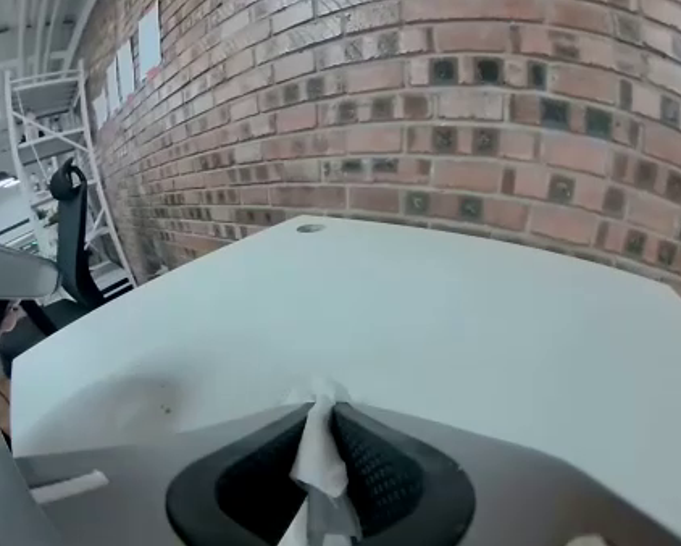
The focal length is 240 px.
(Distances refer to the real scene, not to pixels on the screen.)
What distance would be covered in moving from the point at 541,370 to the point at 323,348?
17.5 centimetres

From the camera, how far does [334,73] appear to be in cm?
42.3

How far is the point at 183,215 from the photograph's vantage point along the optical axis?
91.1cm

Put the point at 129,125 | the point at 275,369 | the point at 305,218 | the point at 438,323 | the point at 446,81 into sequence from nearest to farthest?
the point at 275,369 → the point at 438,323 → the point at 446,81 → the point at 305,218 → the point at 129,125

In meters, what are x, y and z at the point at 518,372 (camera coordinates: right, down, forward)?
(0.136, 0.073, 0.154)

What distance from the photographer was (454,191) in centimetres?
42.1

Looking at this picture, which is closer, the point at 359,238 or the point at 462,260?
the point at 462,260

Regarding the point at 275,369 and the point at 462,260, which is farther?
the point at 462,260

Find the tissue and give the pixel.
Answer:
(320, 464)

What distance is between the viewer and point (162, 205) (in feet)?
3.216

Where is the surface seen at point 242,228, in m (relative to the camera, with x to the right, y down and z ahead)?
(-0.314, -0.146, 0.747)

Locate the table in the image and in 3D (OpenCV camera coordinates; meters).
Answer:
(501, 315), at (0.159, 0.041, 0.216)

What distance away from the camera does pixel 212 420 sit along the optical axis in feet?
0.419

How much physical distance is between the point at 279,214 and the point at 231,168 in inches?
8.78

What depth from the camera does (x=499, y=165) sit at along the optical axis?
0.364 meters

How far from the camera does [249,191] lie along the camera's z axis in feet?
2.186

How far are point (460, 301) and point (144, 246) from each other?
1.792 m

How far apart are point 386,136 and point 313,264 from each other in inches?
11.85

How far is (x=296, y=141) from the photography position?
0.531 m
